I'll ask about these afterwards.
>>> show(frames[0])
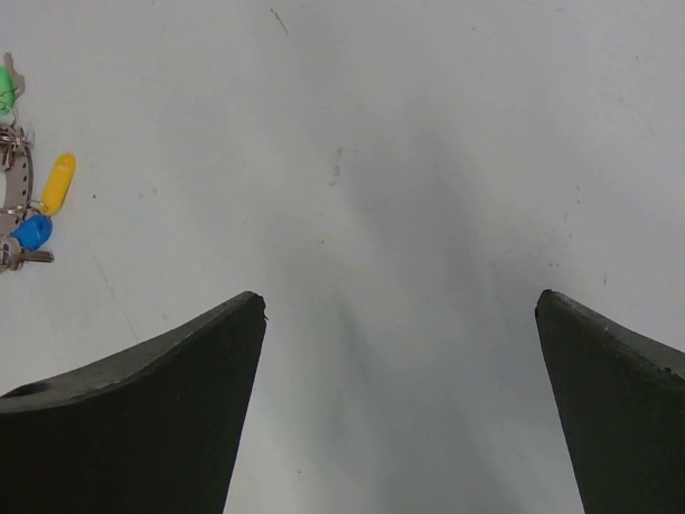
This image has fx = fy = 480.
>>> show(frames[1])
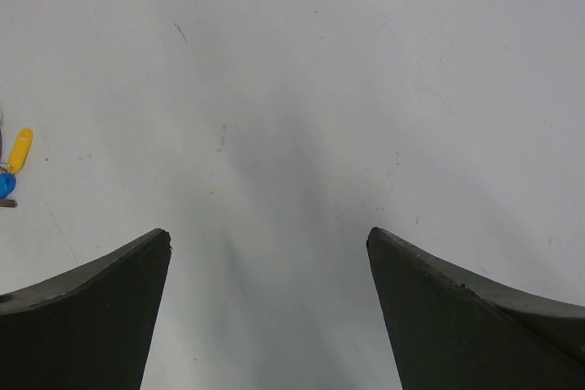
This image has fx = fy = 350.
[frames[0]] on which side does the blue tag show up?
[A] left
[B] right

[A]

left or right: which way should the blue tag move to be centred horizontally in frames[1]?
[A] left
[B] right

[B]

